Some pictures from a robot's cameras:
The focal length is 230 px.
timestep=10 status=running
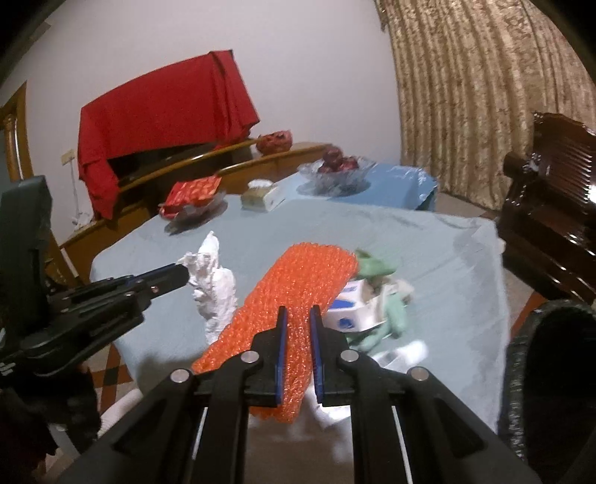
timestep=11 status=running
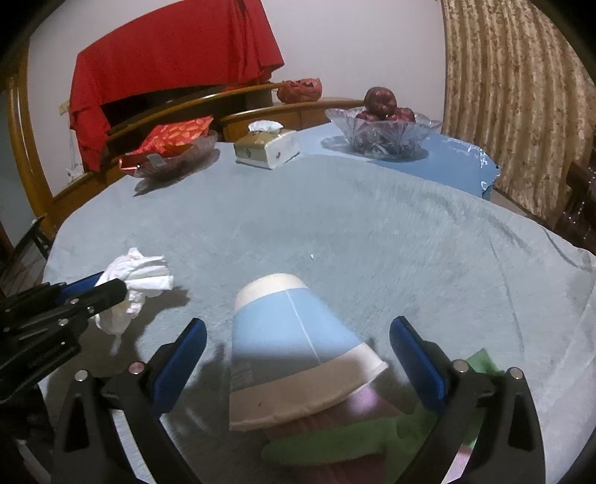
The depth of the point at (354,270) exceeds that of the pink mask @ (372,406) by 91 millimetres.
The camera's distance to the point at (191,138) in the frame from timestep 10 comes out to 1196 millimetres.
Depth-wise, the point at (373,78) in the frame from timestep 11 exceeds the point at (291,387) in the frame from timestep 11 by 1241 millimetres.
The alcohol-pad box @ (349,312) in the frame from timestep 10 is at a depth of 230 millimetres.
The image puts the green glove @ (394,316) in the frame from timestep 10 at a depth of 242 millimetres.
